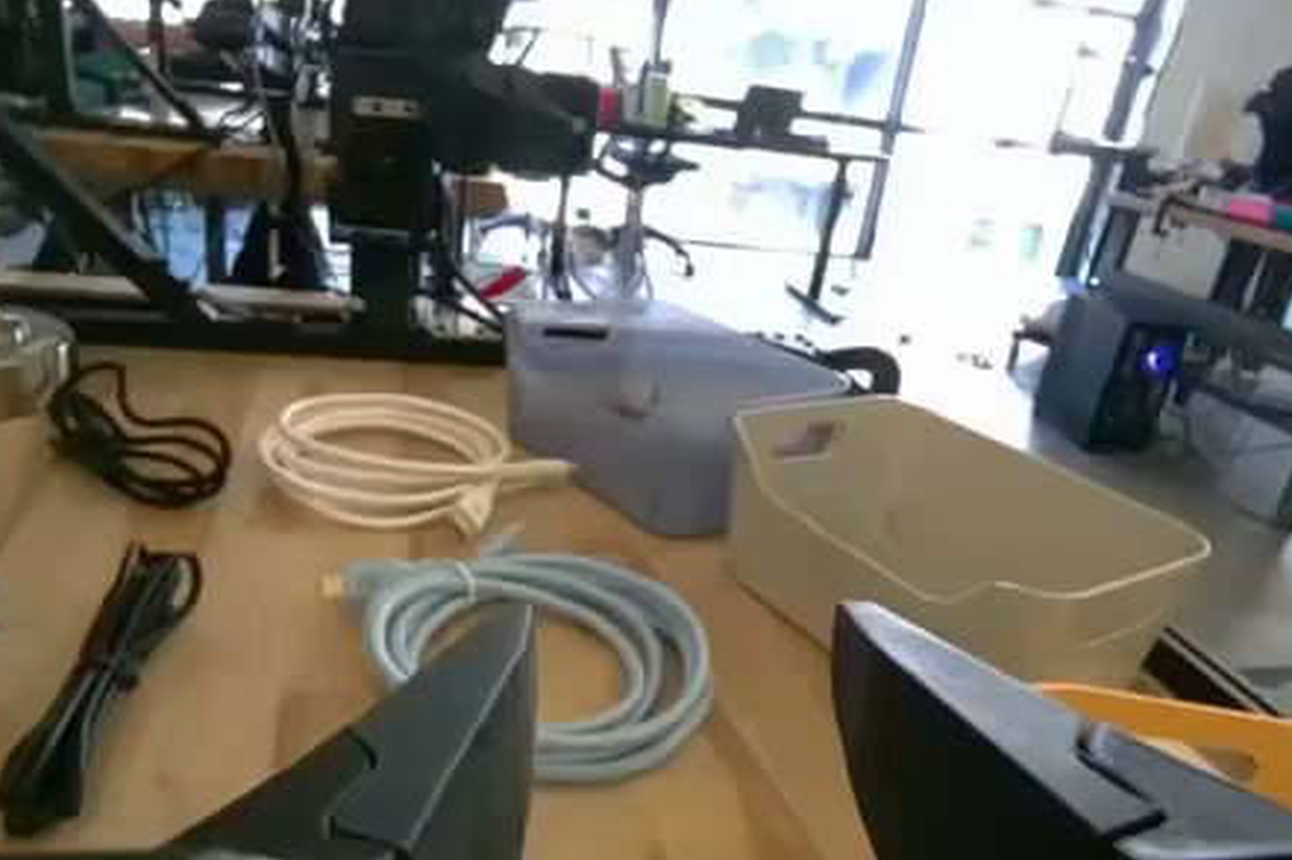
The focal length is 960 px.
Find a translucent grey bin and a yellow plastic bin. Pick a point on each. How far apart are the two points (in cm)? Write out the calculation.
Translucent grey bin: at (591, 409), depth ≈ 56.0 cm
Yellow plastic bin: at (902, 515), depth ≈ 55.1 cm
Offset across the image ≈ 19.0 cm
Depth offset = 56.0 - 55.1 = 0.9 cm
Total distance = √(offset across the image² + depth offset²) = √(19.0² + 0.9²) = 19.0 cm
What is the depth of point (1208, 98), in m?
3.61
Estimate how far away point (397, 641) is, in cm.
37.7
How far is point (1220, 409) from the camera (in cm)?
352.3
